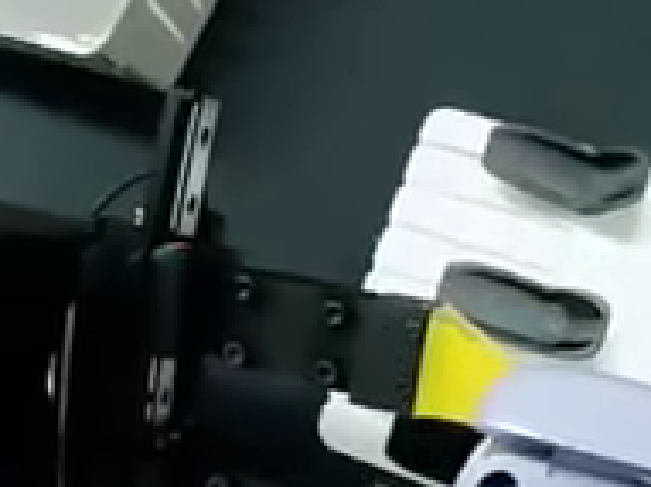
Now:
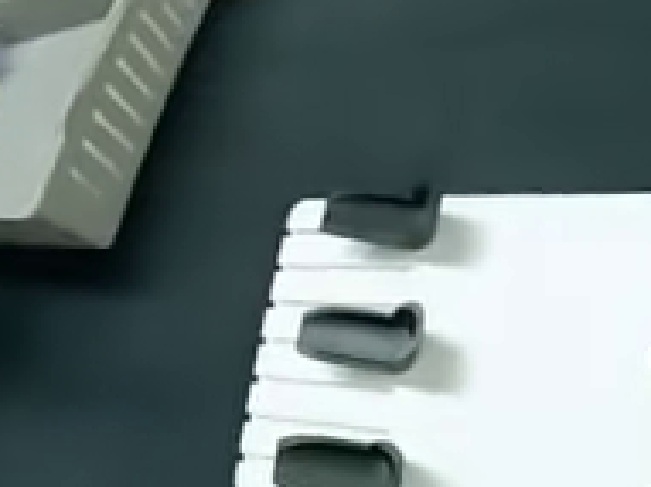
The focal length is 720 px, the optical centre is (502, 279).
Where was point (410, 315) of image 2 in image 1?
[587, 303]
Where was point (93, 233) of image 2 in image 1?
[156, 71]
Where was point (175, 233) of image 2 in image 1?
[260, 99]
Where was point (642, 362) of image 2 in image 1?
out of view
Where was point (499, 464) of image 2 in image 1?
hidden
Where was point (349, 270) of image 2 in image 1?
[497, 214]
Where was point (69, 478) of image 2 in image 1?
hidden
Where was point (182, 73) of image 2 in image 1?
out of view
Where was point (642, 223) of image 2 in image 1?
out of view
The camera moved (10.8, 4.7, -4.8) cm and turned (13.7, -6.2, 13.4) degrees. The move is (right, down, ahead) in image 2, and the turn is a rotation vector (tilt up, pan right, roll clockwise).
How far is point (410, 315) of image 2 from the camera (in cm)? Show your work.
In image 1: (587, 303)
Lens distortion: small
Corrected for the turn = (587, 303) rotated by (-13.7, 6.2, -13.4) degrees = (696, 450)
Disparity in x = 696 - 410 = 286 px
Pixels from centre = 696 - 502 = 194 px
Depth = (focal length · move right - pixels from centre · move ahead) / disparity = (720 · 10.8 - 194 · (-4.8)) / 286 = (7776 - (-931.2)) / 286 = 8707.2 / 286 = 30.4 cm
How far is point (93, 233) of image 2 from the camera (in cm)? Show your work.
In image 1: (156, 71)
Lens distortion: too large to triangulate
Depth by eye ≈ 40.2 cm
